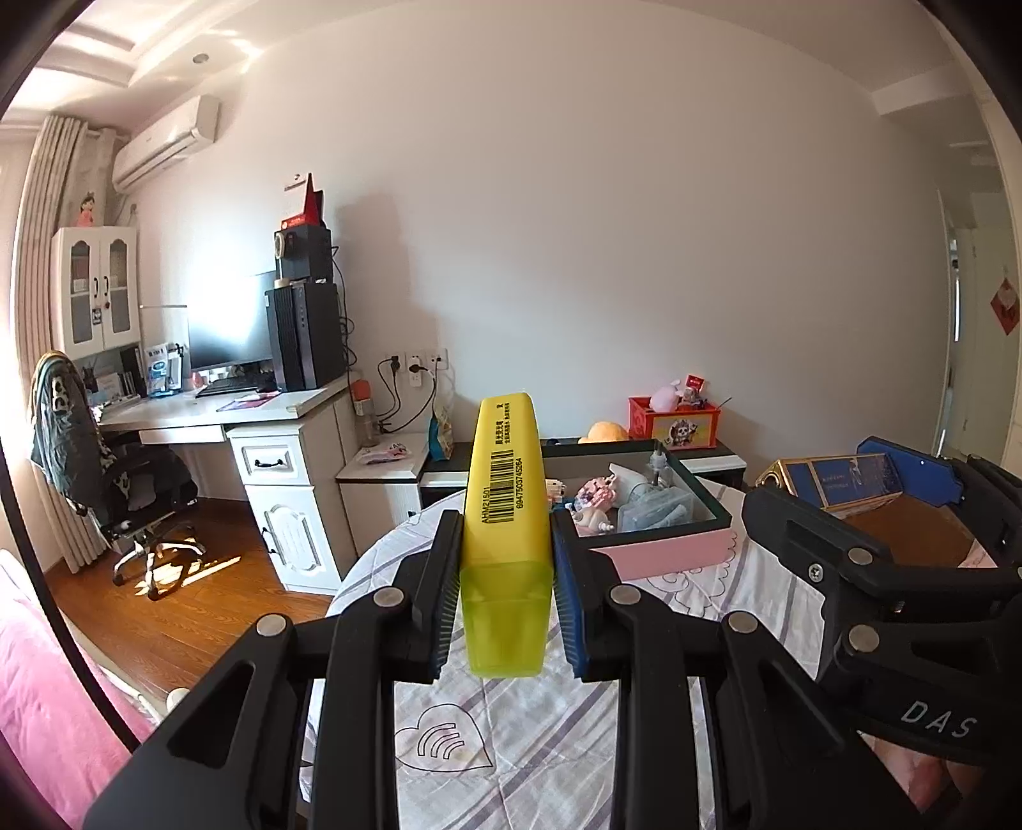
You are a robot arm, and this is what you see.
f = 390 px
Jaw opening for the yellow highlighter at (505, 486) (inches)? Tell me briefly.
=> Probably around 1.0 in.
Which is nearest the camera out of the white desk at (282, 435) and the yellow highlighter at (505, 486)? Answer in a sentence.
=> The yellow highlighter is the nearer one.
